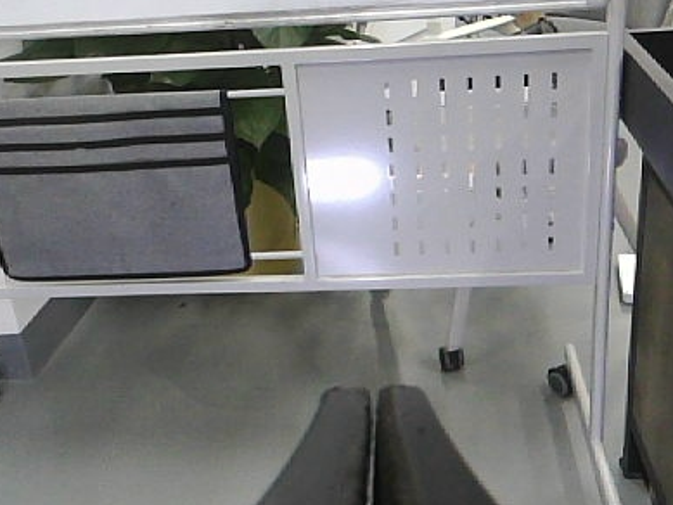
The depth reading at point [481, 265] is 1.31m.
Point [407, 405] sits 0.11m from the camera.
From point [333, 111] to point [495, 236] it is 0.31m.
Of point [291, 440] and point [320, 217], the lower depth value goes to point [320, 217].
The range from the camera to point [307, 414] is 1.71m.
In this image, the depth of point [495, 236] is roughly 1.29m.
